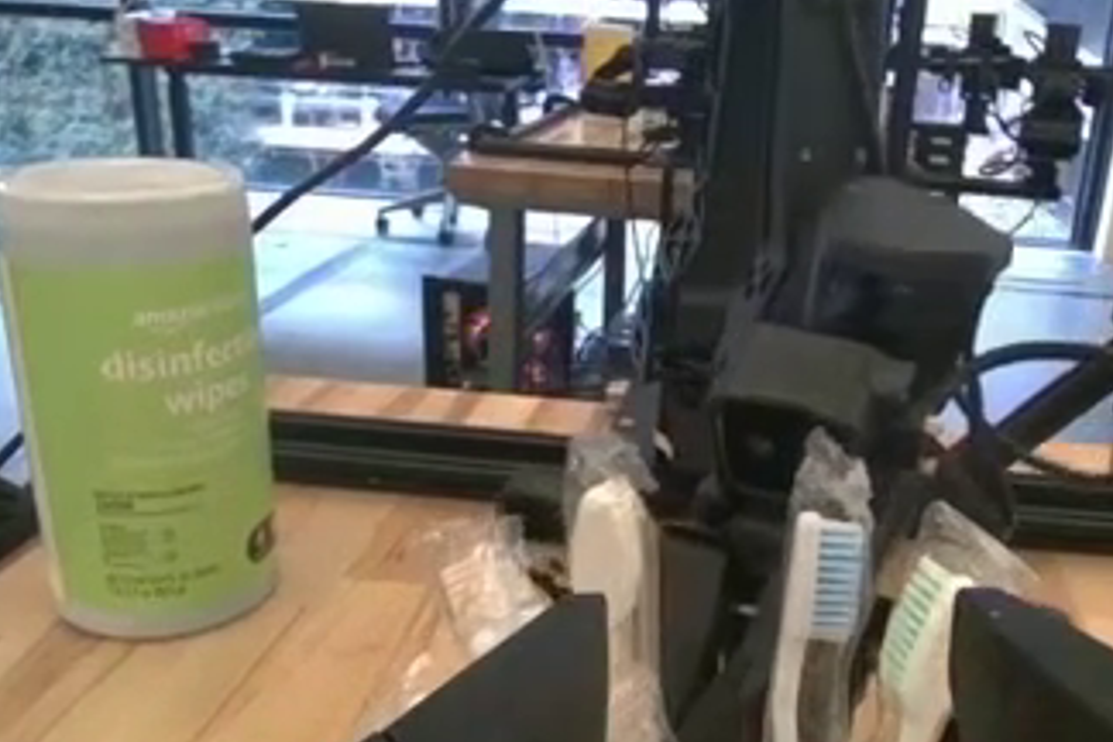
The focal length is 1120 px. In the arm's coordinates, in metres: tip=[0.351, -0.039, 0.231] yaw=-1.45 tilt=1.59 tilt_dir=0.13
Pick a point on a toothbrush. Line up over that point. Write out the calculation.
Toothbrush: pixel (915, 640)
Spot straight below the gripper: below the picture
Gap right in the picture ≈ 0.040 m
Gap up in the picture ≈ 0.109 m
Picture right, in the arm's axes = (cos(yaw), sin(yaw)) = (cos(-1.45), sin(-1.45)) = (0.121, -0.993)
Picture up, in the arm's axes = (-sin(yaw), cos(yaw)) = (0.993, 0.121)
Move = gap right × picture right + gap up × picture up = 0.040 × (0.121, -0.993) + 0.109 × (0.993, 0.121) = (0.113, -0.027) m
Goal = tip + move = (0.351, -0.039) + (0.113, -0.027) = (0.464, -0.066) m
Distance to move = √(0.113² + (-0.027)²) = 0.116 m
Already lined up (within 0.02 m)? 0.116 ≥ 0.02, so no
